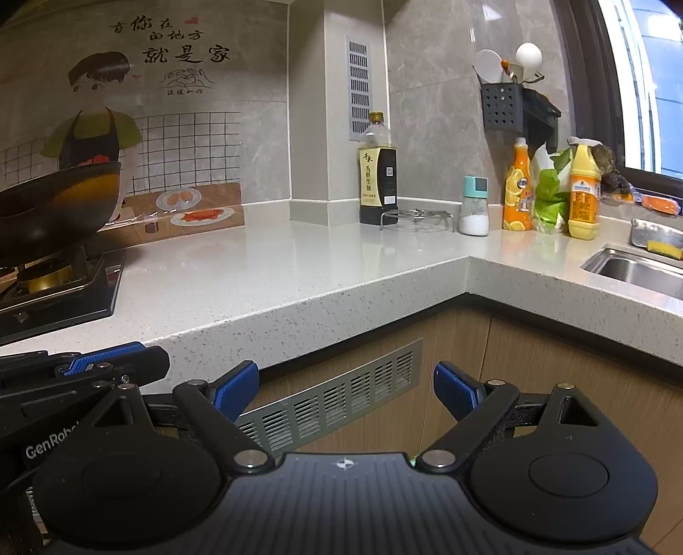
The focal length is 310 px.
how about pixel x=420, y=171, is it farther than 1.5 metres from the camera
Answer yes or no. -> no
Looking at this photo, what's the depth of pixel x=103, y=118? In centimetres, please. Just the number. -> 51.5
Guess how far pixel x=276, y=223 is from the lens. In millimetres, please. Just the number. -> 830
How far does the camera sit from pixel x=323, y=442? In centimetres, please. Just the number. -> 38.1
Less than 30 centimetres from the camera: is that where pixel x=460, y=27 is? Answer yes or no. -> no
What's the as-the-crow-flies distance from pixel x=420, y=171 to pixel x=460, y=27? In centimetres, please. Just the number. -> 39.0
